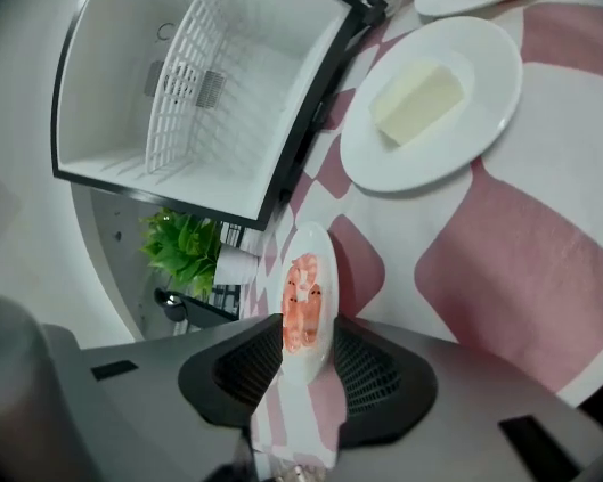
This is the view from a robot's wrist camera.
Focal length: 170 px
Prompt: whether the spot at (x=236, y=192) is farther from the viewer than the spot at (x=381, y=312)
1) No 2) Yes
Response: 2) Yes

Prompt: In this image, which is closer: the spot at (x=212, y=215) or the spot at (x=377, y=177)?
1) the spot at (x=377, y=177) 2) the spot at (x=212, y=215)
Response: 1) the spot at (x=377, y=177)

Prompt: What's the distance to the spot at (x=451, y=307) from the camera position?
1) 0.110 metres 2) 0.065 metres 3) 0.187 metres
Response: 2) 0.065 metres

Prompt: Depth reading at the spot at (x=385, y=272)?
1) 0.159 metres 2) 0.106 metres
Response: 2) 0.106 metres

Prompt: What depth would a depth sensor at the camera report for the spot at (x=154, y=154)?
1) 0.099 metres 2) 0.246 metres 3) 0.156 metres
Response: 2) 0.246 metres

